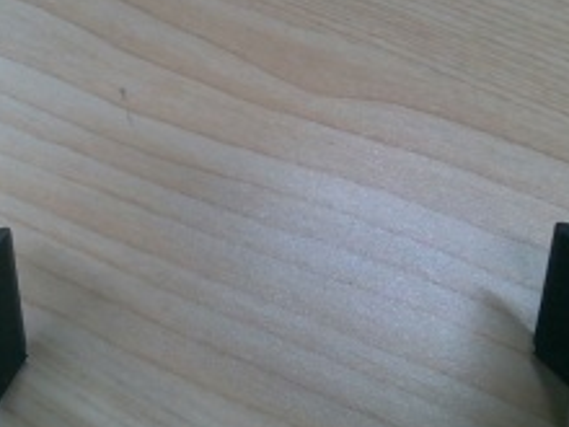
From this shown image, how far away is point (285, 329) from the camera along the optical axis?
0.327 ft

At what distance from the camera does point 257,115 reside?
120 mm

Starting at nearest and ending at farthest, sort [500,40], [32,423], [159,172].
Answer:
[32,423] → [159,172] → [500,40]

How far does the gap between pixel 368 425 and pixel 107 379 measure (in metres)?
0.044

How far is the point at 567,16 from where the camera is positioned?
0.464 ft

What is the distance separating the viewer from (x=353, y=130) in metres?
0.120

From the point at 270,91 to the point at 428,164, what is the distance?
0.037 metres

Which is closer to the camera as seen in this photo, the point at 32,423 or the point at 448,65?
the point at 32,423

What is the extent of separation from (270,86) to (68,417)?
3.05 inches

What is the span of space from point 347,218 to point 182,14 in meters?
0.064

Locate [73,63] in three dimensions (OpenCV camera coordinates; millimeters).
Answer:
(-48, -34, 122)

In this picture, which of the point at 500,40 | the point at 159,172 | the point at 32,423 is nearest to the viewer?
the point at 32,423

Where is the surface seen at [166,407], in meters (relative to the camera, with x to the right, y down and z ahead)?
(-0.020, 0.032, 0.092)

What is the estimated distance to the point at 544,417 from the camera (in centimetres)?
9.8

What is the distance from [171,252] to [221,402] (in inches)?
1.13

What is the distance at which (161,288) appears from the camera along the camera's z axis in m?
0.101

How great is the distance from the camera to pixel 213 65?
4.93 inches

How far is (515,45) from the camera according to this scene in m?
0.136

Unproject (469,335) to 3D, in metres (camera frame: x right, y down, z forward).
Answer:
(0.032, 0.021, 0.103)

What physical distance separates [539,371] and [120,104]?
0.313 ft

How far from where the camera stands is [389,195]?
114 mm

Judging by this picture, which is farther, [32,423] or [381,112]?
[381,112]
